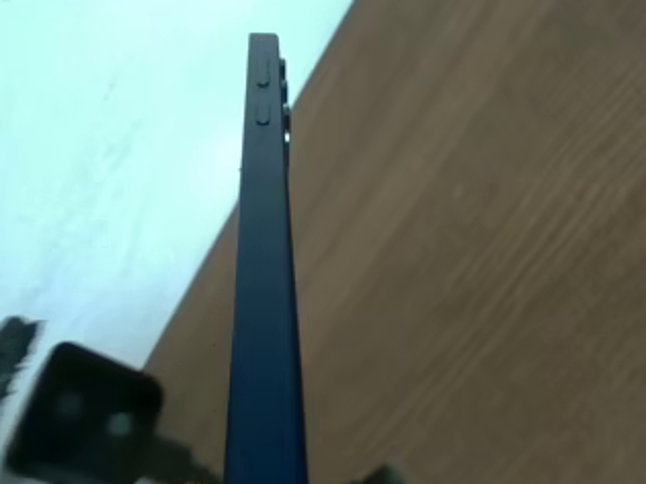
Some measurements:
(1) Pixel x=571, y=390: less than 20 cm from camera?
Solution: Nope
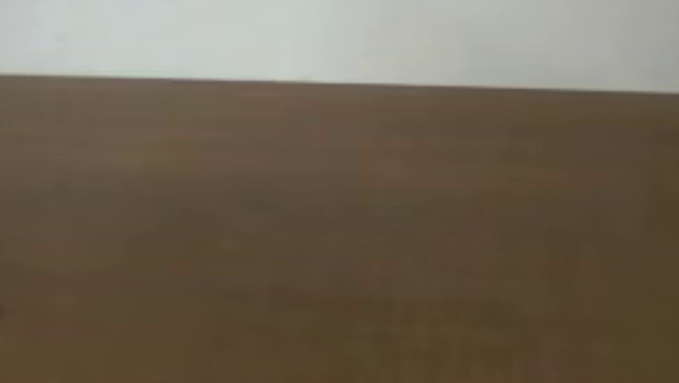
(2) Pixel x=370, y=324: less than 20 cm from camera?
Solution: Nope
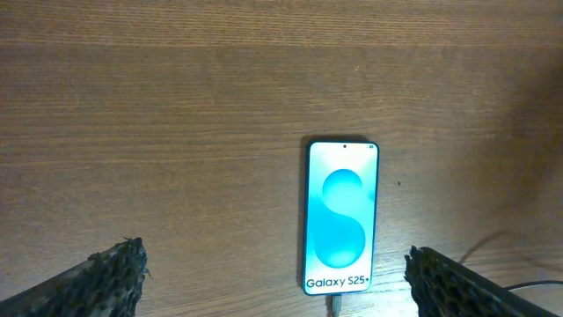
(3) Pixel x=519, y=122: less than 20 cm from camera?
Solution: Nope
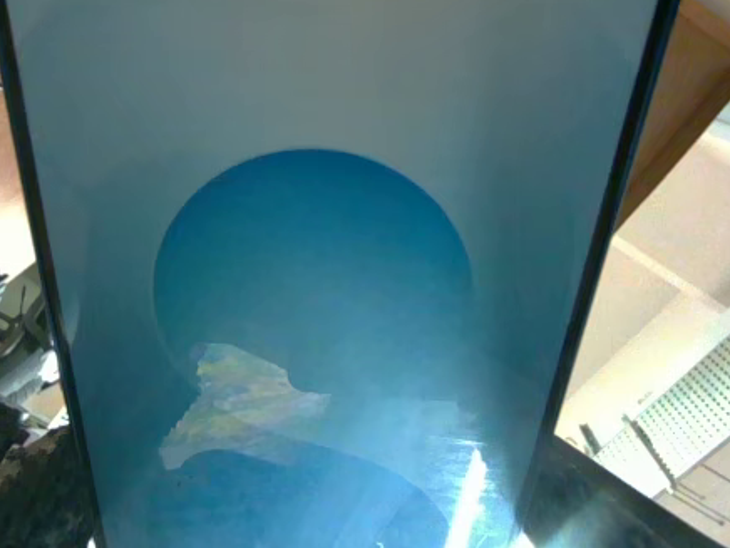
(4) Pixel x=51, y=79: less than 3 cm from camera?
Solution: Nope
